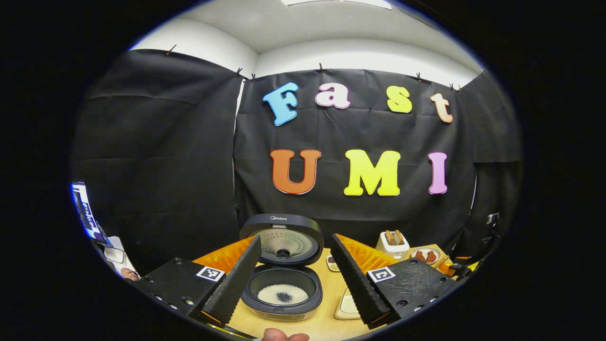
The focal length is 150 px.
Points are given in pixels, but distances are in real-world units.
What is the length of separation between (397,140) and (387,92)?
37.3 cm

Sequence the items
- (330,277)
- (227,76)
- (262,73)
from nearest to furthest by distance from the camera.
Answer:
(330,277) < (227,76) < (262,73)

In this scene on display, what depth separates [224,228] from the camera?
33.12 inches

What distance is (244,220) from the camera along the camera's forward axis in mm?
963

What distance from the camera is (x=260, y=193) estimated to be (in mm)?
911

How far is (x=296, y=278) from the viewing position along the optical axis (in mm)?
352

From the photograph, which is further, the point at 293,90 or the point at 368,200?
the point at 293,90

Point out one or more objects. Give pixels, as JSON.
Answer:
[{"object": "open rice cooker", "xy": [282, 288]}]

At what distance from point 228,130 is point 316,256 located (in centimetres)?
94.0

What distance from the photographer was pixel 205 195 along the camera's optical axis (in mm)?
750

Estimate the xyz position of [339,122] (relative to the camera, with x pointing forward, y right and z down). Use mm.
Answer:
(824, 212, -326)

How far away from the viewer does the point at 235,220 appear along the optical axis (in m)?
0.92

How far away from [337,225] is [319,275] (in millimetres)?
359

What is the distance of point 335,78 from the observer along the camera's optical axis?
2.670 feet

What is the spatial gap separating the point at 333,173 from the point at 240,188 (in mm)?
615

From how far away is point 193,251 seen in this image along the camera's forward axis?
0.62m

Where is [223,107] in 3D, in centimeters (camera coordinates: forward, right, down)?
(81.4, -52.4, -48.2)

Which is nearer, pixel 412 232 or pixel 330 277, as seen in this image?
pixel 330 277
